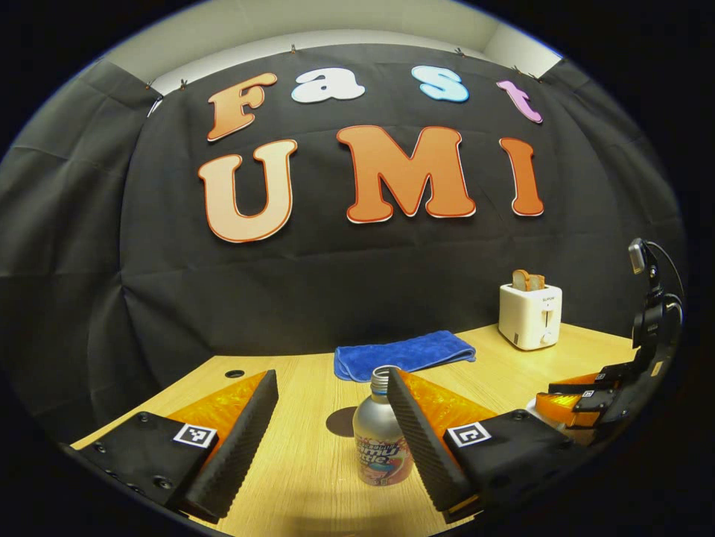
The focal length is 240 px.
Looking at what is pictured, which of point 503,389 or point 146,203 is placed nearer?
point 503,389

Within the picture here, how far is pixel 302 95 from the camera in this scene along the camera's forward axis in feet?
1.756

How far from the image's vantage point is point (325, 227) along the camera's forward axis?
56.8 cm

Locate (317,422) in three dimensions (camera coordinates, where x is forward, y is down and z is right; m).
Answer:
(0.314, 0.289, -0.057)

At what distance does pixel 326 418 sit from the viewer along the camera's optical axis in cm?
32.5

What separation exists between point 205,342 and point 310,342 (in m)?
0.325

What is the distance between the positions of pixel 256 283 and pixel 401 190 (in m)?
0.459

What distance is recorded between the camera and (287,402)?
0.374 metres

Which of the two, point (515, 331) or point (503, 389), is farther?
point (515, 331)

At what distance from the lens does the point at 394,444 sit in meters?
0.158

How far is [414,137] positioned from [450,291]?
49.8cm

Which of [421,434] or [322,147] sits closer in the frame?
[421,434]

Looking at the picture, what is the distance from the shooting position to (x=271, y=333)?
0.590 m

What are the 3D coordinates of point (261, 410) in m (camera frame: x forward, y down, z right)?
(0.096, 0.084, -0.047)

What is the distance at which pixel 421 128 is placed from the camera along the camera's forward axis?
22.14 inches

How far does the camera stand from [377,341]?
0.618 metres

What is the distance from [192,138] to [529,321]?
3.693 feet
